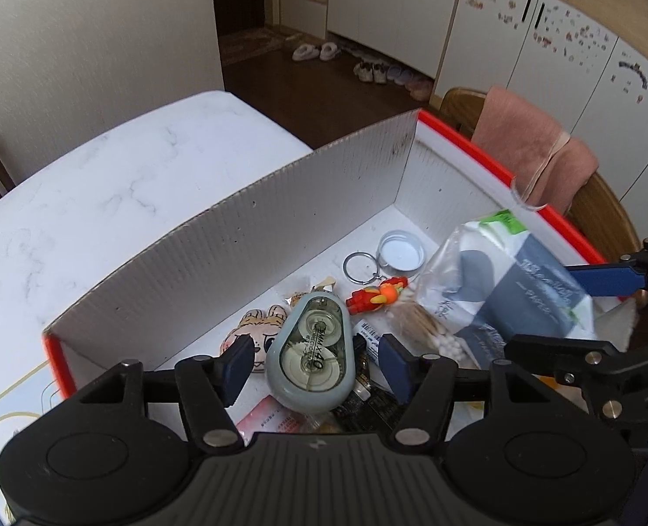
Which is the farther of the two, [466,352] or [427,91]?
[427,91]

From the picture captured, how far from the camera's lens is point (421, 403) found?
7.3 centimetres

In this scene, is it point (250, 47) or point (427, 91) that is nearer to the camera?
point (427, 91)

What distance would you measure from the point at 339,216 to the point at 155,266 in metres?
0.14

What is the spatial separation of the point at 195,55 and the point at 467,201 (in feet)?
3.71

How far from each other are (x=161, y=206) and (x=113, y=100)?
906 millimetres

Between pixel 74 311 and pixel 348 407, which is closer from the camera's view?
pixel 74 311

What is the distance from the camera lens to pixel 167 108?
1.255 ft

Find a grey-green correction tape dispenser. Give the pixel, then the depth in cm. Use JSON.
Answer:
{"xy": [310, 352], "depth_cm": 18.0}

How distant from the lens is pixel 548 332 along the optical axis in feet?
0.41

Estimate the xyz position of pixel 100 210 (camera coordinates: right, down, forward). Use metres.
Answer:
(-0.236, -0.056, 0.285)

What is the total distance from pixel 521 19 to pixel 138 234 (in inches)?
66.70

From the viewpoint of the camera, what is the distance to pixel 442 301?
15.9 cm

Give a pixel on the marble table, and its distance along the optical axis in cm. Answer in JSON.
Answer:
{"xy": [80, 182], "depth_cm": 30.6}

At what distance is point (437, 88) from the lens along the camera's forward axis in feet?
5.36

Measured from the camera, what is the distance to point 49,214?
0.914 feet

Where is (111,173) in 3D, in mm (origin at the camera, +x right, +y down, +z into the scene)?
(-247, -104, 313)

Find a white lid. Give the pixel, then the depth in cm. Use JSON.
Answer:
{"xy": [401, 252], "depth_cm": 27.3}

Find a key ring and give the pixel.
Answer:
(377, 298)

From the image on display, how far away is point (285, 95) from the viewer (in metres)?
1.72

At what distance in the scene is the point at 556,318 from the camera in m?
0.12
